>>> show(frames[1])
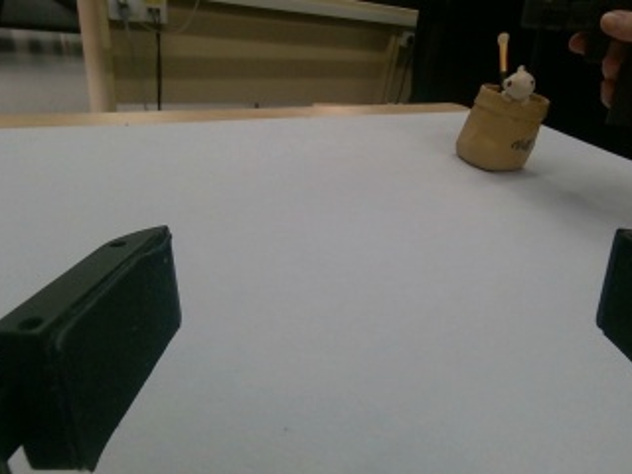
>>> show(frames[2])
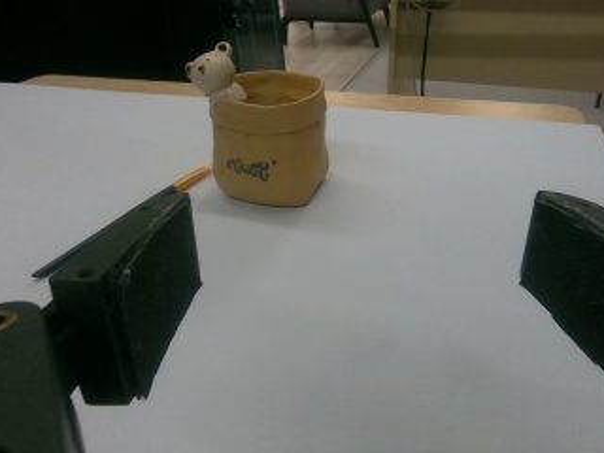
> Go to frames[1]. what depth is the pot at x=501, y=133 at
Approx. 43 centimetres.
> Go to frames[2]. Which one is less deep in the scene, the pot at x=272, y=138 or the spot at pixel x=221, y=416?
The spot at pixel x=221, y=416.
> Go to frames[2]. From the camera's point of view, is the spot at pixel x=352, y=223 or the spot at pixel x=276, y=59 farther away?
The spot at pixel x=276, y=59.
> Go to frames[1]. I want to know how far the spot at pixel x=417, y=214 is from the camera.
Approx. 34 centimetres.
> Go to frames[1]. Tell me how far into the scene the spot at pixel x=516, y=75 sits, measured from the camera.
Approx. 40 centimetres.
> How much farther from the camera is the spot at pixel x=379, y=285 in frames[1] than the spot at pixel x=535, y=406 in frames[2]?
9 centimetres.
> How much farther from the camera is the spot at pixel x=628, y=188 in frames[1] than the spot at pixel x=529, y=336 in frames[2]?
27 centimetres.
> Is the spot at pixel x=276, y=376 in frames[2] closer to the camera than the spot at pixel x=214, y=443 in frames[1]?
No.
